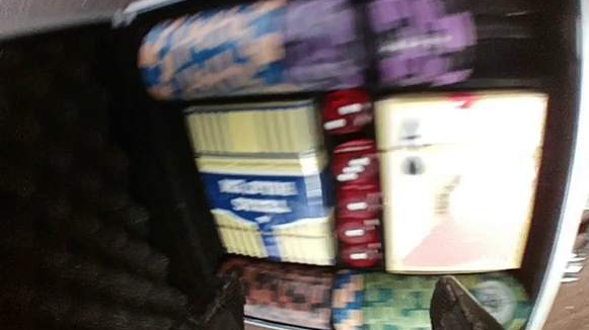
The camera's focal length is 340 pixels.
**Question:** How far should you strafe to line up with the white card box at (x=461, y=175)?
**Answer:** right by 5.3cm

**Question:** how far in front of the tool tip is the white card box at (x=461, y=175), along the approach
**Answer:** 5.2cm

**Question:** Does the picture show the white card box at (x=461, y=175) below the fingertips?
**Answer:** no

